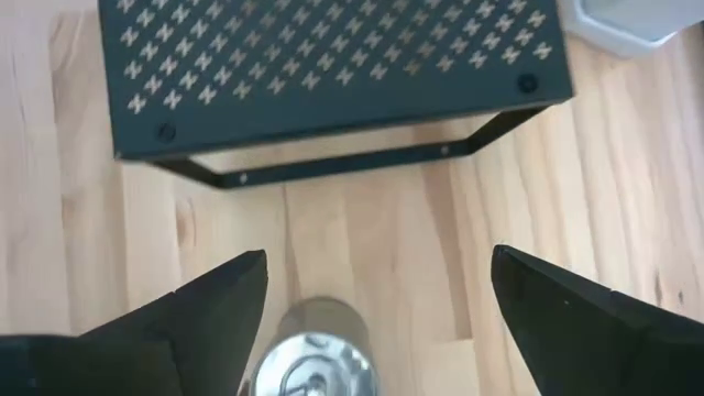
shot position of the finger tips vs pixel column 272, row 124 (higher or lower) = lower
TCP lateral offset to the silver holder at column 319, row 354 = left by 0.03 m
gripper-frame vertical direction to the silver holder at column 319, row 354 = down
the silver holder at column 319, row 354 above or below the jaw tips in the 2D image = below
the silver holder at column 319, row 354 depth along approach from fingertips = 0.06 m
